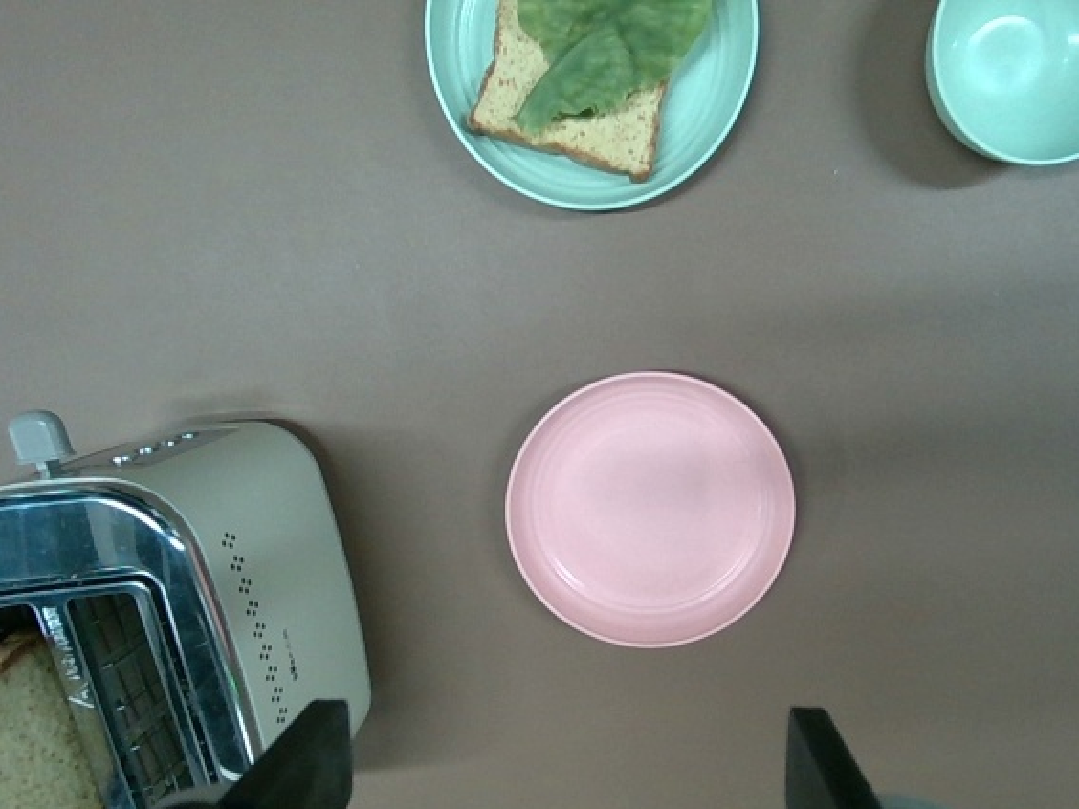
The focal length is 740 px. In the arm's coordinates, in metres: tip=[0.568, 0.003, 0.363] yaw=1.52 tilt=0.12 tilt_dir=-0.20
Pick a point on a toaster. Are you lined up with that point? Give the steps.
Toaster: pixel (175, 563)
Spot straight below the gripper: (610, 452)
Offset right in the image: about -0.208 m
Offset up in the image: about -0.020 m
Image right, in the arm's axes = (cos(yaw), sin(yaw)) = (cos(1.52), sin(1.52)) = (0.051, 0.999)
Image up, in the arm's axes = (-sin(yaw), cos(yaw)) = (-0.999, 0.051)
Move = offset right * image right + offset up * image up = -0.208 * (0.051, 0.999) + (-0.020) * (-0.999, 0.051) = (0.009, -0.209) m
Goal = tip + move = (0.568, 0.003) + (0.009, -0.209) = (0.577, -0.206) m
Distance to move = sqrt(0.009^2 + (-0.209)^2) = 0.209 m
Lined up (within 0.02 m)? 0.209 >= 0.02, so no
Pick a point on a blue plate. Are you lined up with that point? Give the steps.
Blue plate: pixel (710, 87)
Spot straight below the gripper: (610, 452)
Offset right in the image: about 0.067 m
Offset up in the image: about 0.232 m
Image right, in the arm's axes = (cos(yaw), sin(yaw)) = (cos(1.52), sin(1.52)) = (0.051, 0.999)
Image up, in the arm's axes = (-sin(yaw), cos(yaw)) = (-0.999, 0.051)
Move = offset right * image right + offset up * image up = 0.067 * (0.051, 0.999) + 0.232 * (-0.999, 0.051) = (-0.228, 0.079) m
Goal = tip + move = (0.568, 0.003) + (-0.228, 0.079) = (0.340, 0.082) m
Distance to move = sqrt((-0.228)^2 + 0.079^2) = 0.241 m
Lined up (within 0.02 m)? 0.241 >= 0.02, so no
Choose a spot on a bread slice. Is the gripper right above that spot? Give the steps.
Bread slice: pixel (46, 785)
Spot straight below the gripper: (610, 452)
Offset right in the image: about -0.287 m
Offset up in the image: about -0.136 m
Image right, in the arm's axes = (cos(yaw), sin(yaw)) = (cos(1.52), sin(1.52)) = (0.051, 0.999)
Image up, in the arm's axes = (-sin(yaw), cos(yaw)) = (-0.999, 0.051)
Move = offset right * image right + offset up * image up = -0.287 * (0.051, 0.999) + (-0.136) * (-0.999, 0.051) = (0.121, -0.294) m
Goal = tip + move = (0.568, 0.003) + (0.121, -0.294) = (0.689, -0.291) m
Distance to move = sqrt(0.121^2 + (-0.294)^2) = 0.318 m
Lined up (within 0.02 m)? 0.318 >= 0.02, so no
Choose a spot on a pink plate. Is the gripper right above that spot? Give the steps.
Pink plate: pixel (651, 488)
Spot straight below the gripper: (610, 452)
Offset right in the image: about 0.028 m
Offset up in the image: about -0.027 m
Image right, in the arm's axes = (cos(yaw), sin(yaw)) = (cos(1.52), sin(1.52)) = (0.051, 0.999)
Image up, in the arm's axes = (-sin(yaw), cos(yaw)) = (-0.999, 0.051)
Move = offset right * image right + offset up * image up = 0.028 * (0.051, 0.999) + (-0.027) * (-0.999, 0.051) = (0.028, 0.027) m
Goal = tip + move = (0.568, 0.003) + (0.028, 0.027) = (0.596, 0.030) m
Distance to move = sqrt(0.028^2 + 0.027^2) = 0.039 m
Lined up (within 0.02 m)? 0.039 >= 0.02, so no
